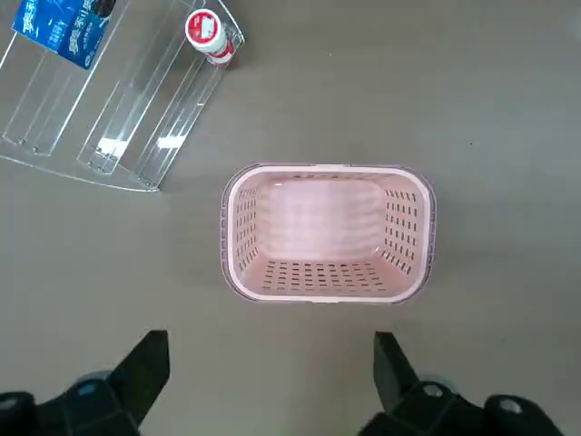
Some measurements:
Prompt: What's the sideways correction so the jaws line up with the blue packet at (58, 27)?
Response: 24.9 centimeters left to line up with the blue packet at (58, 27).

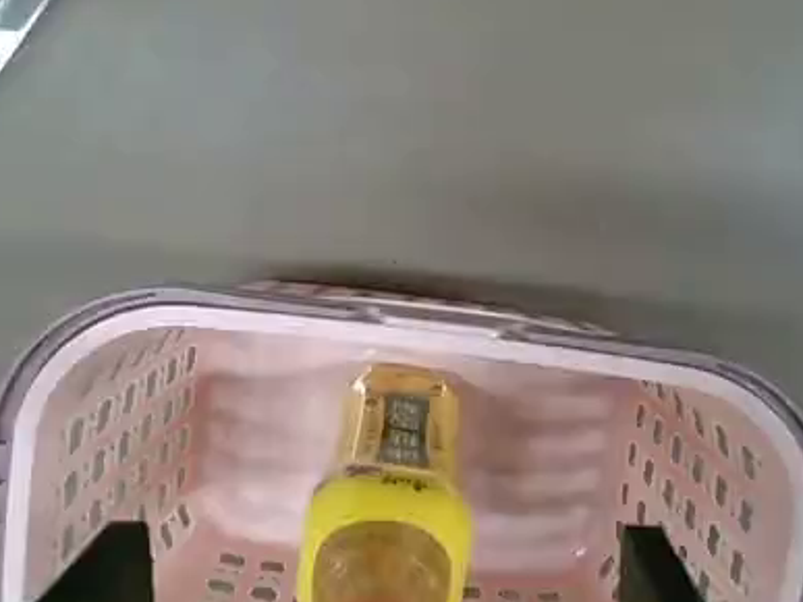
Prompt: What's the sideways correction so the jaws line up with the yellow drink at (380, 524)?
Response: 1.2 centimeters left to line up with the yellow drink at (380, 524).

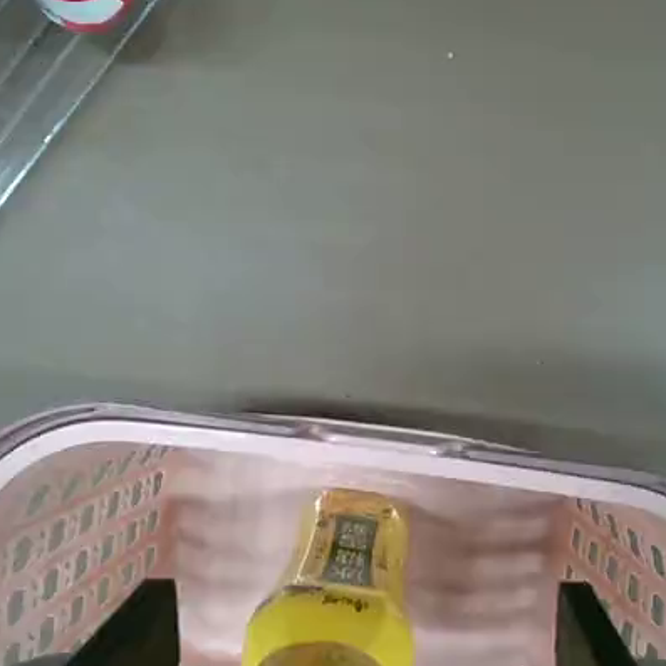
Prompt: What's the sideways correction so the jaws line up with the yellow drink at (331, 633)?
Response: 1.8 centimeters left to line up with the yellow drink at (331, 633).

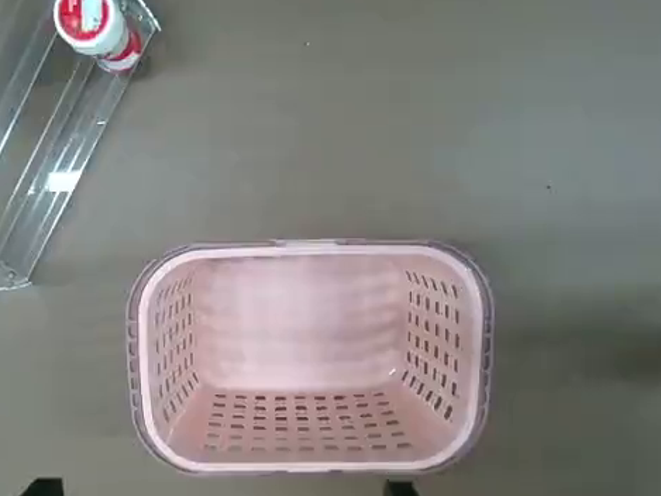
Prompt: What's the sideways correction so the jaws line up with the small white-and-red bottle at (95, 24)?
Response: 13.5 centimeters left to line up with the small white-and-red bottle at (95, 24).

